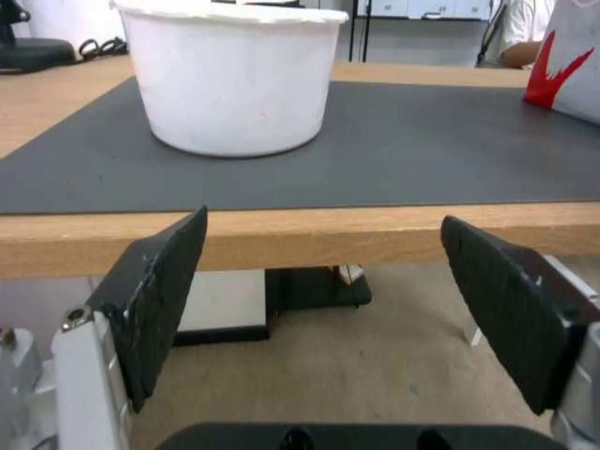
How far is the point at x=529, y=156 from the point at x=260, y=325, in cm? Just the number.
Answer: 98.2
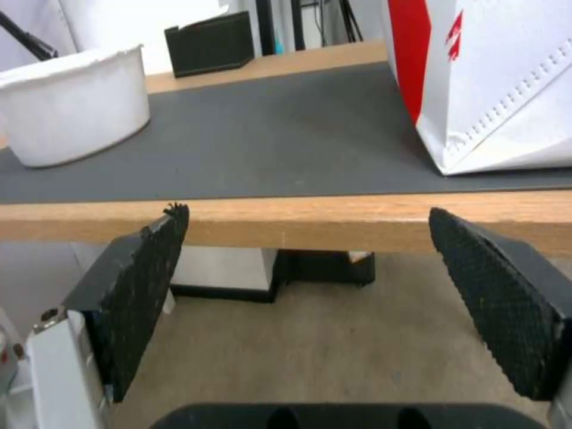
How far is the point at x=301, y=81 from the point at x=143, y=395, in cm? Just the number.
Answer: 107.3
